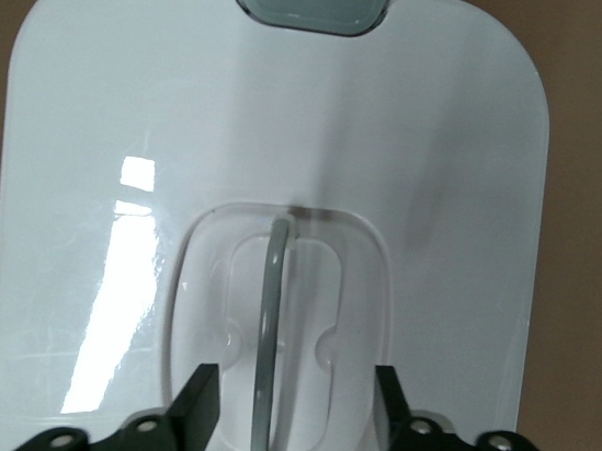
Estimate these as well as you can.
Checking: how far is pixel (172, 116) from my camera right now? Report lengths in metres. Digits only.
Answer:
0.180
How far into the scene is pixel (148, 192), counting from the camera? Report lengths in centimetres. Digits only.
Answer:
18.1
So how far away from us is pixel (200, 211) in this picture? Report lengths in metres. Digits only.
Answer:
0.184
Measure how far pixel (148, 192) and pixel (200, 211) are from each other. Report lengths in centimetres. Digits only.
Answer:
2.3
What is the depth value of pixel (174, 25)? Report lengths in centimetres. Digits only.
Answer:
17.7
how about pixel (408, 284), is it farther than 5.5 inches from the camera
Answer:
yes
